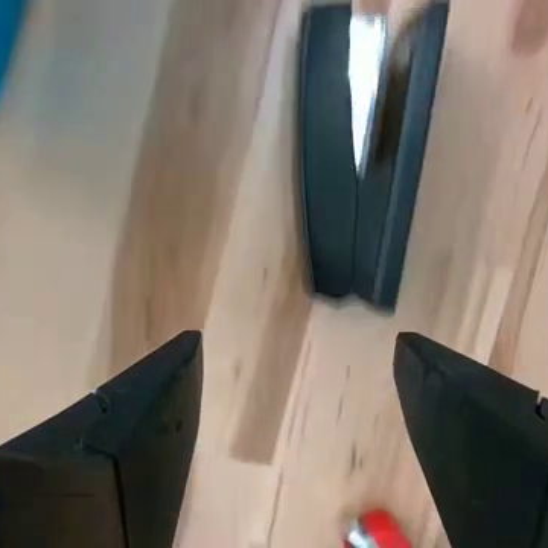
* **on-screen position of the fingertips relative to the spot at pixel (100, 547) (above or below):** above
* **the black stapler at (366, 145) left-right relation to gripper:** right
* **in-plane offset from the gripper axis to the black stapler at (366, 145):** right: 3.2 centimeters; up: 3.9 centimeters
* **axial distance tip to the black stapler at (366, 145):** 10.0 centimeters
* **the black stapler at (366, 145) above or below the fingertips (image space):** above
